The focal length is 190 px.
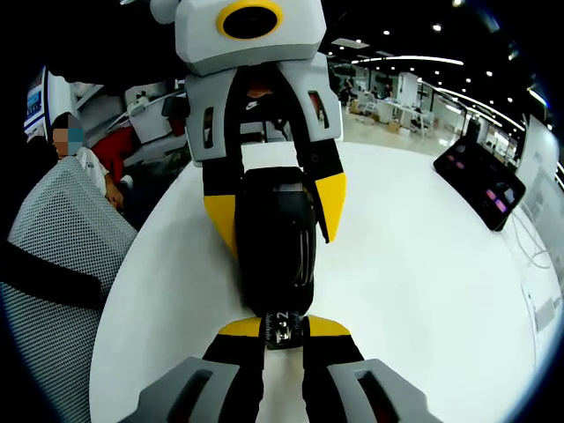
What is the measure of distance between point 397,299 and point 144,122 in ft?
4.426

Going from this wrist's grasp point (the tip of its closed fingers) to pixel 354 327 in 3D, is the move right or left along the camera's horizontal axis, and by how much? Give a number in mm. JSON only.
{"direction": "right", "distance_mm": 49}

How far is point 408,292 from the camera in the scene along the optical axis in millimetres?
133

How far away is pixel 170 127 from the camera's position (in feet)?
2.899

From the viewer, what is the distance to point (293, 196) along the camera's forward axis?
0.096 meters

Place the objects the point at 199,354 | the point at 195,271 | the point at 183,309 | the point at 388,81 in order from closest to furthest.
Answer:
the point at 199,354 < the point at 183,309 < the point at 195,271 < the point at 388,81

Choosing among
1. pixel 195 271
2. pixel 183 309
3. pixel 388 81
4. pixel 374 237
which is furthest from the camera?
pixel 388 81

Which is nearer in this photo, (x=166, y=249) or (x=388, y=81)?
(x=166, y=249)

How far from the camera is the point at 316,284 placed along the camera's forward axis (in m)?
0.148

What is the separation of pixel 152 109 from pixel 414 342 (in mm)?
1327

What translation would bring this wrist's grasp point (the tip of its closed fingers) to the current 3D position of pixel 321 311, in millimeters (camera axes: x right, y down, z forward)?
(25, 4, 5)

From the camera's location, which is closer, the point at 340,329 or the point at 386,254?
the point at 340,329

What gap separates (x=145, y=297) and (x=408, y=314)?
240 mm

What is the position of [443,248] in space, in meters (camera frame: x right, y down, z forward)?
(0.192, 0.028, 0.163)

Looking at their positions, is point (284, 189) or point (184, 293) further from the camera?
point (184, 293)

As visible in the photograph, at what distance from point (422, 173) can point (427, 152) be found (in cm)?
308.1

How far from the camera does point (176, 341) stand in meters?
0.110

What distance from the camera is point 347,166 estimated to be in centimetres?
30.1

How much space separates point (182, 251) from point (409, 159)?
0.479 m

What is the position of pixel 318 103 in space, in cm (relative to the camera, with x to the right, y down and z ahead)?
(2.2, -7.5, 9.7)

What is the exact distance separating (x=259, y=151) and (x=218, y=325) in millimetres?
347

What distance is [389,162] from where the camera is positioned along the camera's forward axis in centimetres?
32.6

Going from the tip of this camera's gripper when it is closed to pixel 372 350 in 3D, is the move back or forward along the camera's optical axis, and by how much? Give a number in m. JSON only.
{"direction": "back", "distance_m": 0.023}

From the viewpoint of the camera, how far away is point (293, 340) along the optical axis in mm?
103

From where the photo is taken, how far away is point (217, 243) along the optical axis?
18.8cm

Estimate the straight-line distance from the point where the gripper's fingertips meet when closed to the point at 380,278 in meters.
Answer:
0.086

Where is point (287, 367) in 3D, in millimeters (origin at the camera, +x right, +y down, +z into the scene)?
(3, 96, 100)
